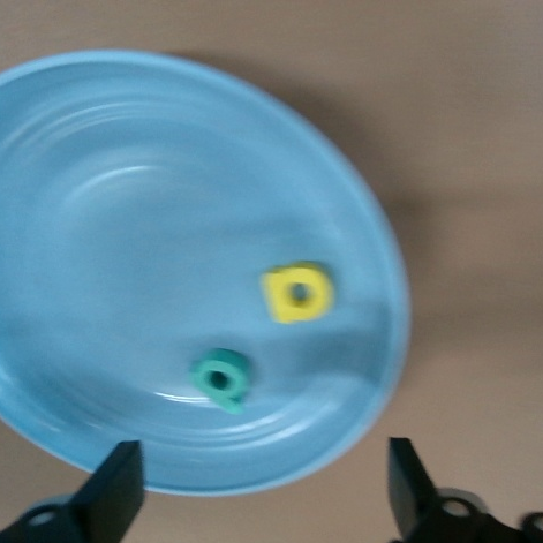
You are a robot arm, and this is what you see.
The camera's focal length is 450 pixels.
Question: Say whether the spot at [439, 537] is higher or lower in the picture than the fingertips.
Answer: In the picture, the spot at [439, 537] appears lower than the fingertips.

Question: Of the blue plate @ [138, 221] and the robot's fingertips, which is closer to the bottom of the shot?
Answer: The robot's fingertips are nearer the bottom of the shot than the blue plate @ [138, 221].

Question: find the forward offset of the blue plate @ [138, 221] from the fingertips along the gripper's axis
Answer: 1.9 cm in the pointing direction.

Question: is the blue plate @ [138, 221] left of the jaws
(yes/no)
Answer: yes

